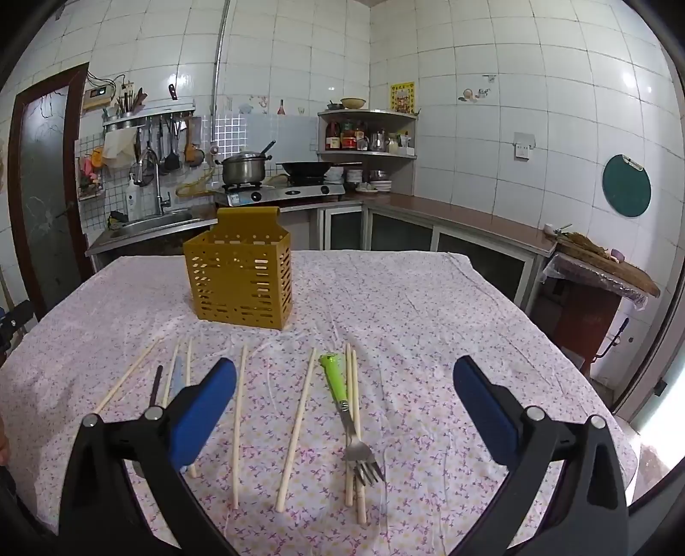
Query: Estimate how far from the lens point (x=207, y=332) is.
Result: Around 34.9 centimetres
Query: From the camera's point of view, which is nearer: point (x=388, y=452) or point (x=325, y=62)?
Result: Point (x=388, y=452)
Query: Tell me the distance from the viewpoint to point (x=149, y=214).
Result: Around 121.5 centimetres
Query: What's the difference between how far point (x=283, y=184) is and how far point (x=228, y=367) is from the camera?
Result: Around 134.1 centimetres
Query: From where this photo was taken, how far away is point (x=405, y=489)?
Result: Around 16.6 centimetres
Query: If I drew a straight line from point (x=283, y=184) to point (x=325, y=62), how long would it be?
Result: Around 119.3 centimetres
